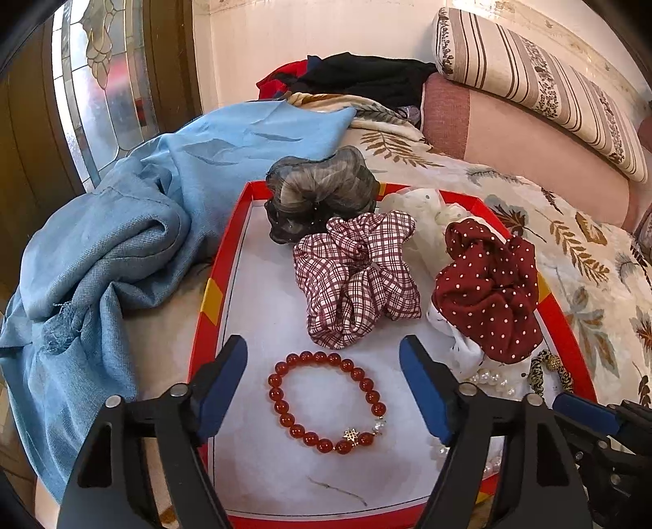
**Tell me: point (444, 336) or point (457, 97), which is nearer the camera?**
Point (444, 336).

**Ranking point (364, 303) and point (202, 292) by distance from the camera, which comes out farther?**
Point (202, 292).

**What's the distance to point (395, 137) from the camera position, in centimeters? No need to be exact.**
Around 44cm.

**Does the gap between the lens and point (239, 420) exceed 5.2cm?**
Yes.

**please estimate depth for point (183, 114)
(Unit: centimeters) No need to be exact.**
Around 73cm.

